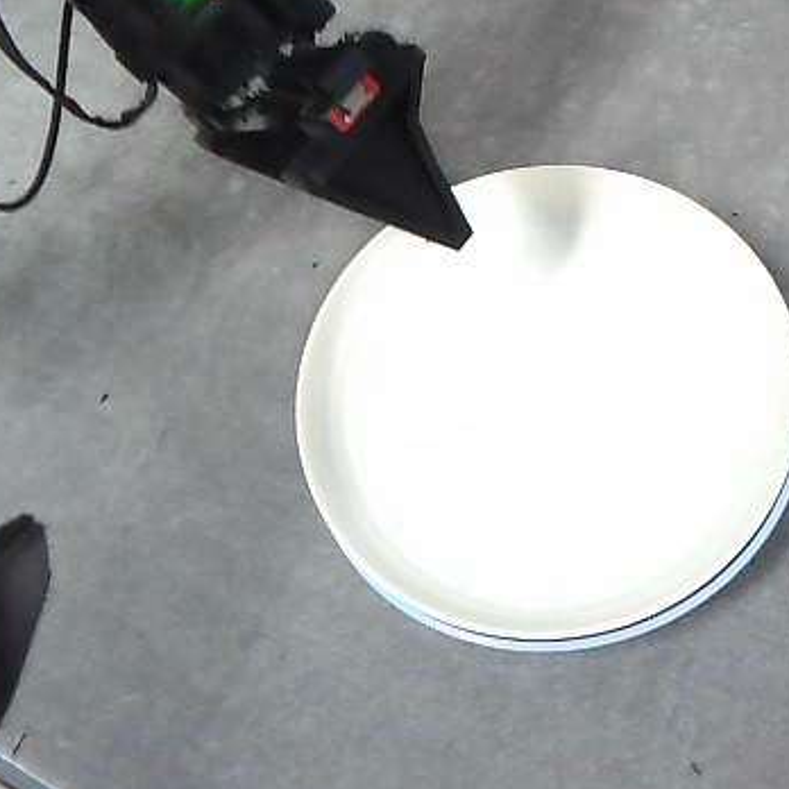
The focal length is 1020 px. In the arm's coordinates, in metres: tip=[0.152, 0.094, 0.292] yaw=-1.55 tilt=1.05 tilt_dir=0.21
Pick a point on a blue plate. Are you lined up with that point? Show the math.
Blue plate: pixel (590, 642)
Where the gripper would land if lowered vertically: below the picture
Error right in the picture ≈ -0.019 m
Error up in the picture ≈ 0.073 m
Picture right, in the arm's axes = (cos(yaw), sin(yaw)) = (cos(-1.55), sin(-1.55)) = (0.021, -1.000)
Picture up, in the arm's axes = (-sin(yaw), cos(yaw)) = (1.000, 0.021)
Move = error right · picture right + error up · picture up = -0.019 · (0.021, -1.000) + 0.073 · (1.000, 0.021) = (0.073, 0.021) m
Target = tip + move = (0.152, 0.094) + (0.073, 0.021) = (0.225, 0.115) m
Length of the move = √(0.073² + 0.021²) = 0.076 m
Lined up (within 0.02 m)? 0.076 ≥ 0.02, so no
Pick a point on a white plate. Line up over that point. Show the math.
White plate: pixel (549, 395)
Where the gripper would land if lowered vertically: below the picture
Error right in the picture ≈ -0.027 m
Error up in the picture ≈ 0.181 m
Picture right, in the arm's axes = (cos(yaw), sin(yaw)) = (cos(-1.55), sin(-1.55)) = (0.021, -1.000)
Picture up, in the arm's axes = (-sin(yaw), cos(yaw)) = (1.000, 0.021)
Move = error right · picture right + error up · picture up = -0.027 · (0.021, -1.000) + 0.181 · (1.000, 0.021) = (0.180, 0.031) m
Target = tip + move = (0.152, 0.094) + (0.180, 0.031) = (0.332, 0.125) m
Length of the move = √(0.180² + 0.031²) = 0.183 m
Lined up already (within 0.02 m)? 0.183 ≥ 0.02, so no
